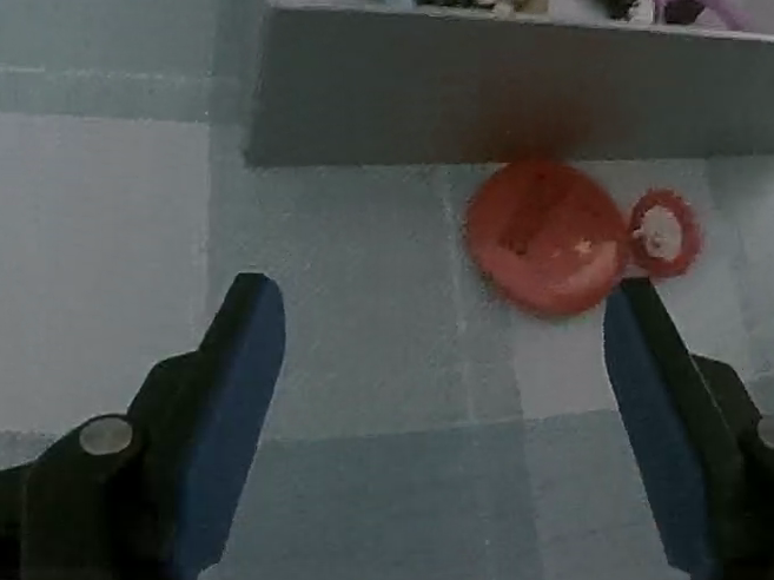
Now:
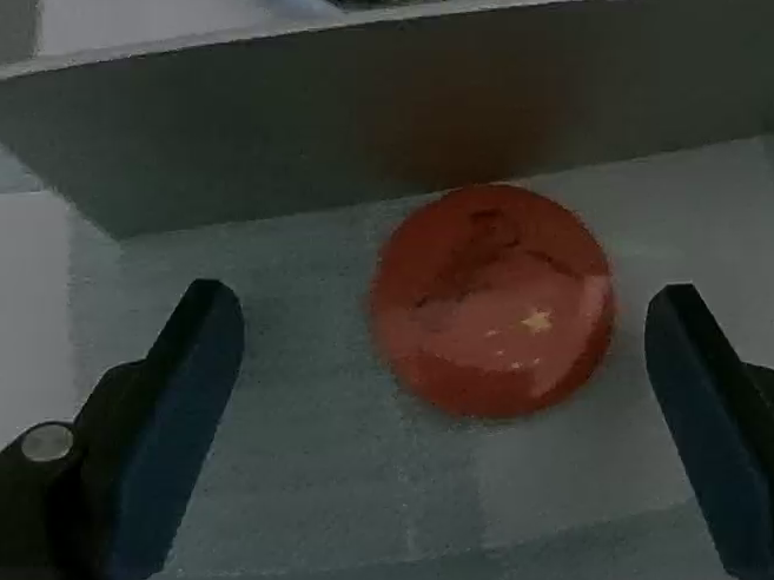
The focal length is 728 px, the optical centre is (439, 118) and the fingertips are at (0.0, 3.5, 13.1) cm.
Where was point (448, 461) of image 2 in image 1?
[502, 351]
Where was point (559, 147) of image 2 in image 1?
[581, 145]
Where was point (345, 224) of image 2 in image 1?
[421, 177]
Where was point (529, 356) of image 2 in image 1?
[565, 277]
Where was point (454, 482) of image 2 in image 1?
[506, 367]
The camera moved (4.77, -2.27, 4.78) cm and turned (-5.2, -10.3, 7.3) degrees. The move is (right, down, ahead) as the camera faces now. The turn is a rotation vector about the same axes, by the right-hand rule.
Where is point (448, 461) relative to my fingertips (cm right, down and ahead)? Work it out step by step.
In image 1: (502, 351)
Lens distortion: noticeable, but triangulation still works here
With the camera's turn undone = (502, 351) rotated by (5.2, 10.3, -7.3) degrees = (660, 269)
Disparity in x = 660 - 448 = 212 px
Pixels from centre = 660 - 439 = 221 px
Depth = (focal length × move right - pixels from centre × move ahead) / disparity = (728 × 4.77 - 221 × 4.78) / 212 = (3472.56 - 1056.38) / 212 = 2416.18 / 212 = 11.4 cm
Right of the camera ≈ 0.1 cm
Down from the camera ≈ 5.8 cm
From the fingertips = (right, down, depth) - fingertips = (0.1, 5.8, 11.4) - (0.0, 3.5, 13.1) = (0.1, 2.3, -1.7) cm
Between the fingers? no
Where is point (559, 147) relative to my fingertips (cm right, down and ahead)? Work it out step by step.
In image 1: (581, 145)
Lens distortion: small
With the camera's turn undone = (581, 145) rotated by (5.2, 10.3, -7.3) degrees = (722, 51)
Disparity in x = 722 - 559 = 163 px
Pixels from centre = 722 - 439 = 283 px
Depth = (focal length × move right - pixels from centre × move ahead) / disparity = (728 × 4.77 - 283 × 4.78) / 163 = (3472.56 - 1352.74) / 163 = 2119.82 / 163 = 13.0 cm
Right of the camera = (x - centre x) × depth / focal length = (559 - 439) × 13.0 / 728 = 2.1 cm
Down from the camera = (y - centre y) × depth / focal length = (147 - 118) × 13.0 / 728 = 0.5 cm
From the fingertips = (right, down, depth) - fingertips = (2.1, 0.5, 13.0) - (0.0, 3.5, 13.1) = (2.1, -3.0, -0.1) cm
Between the fingers? no
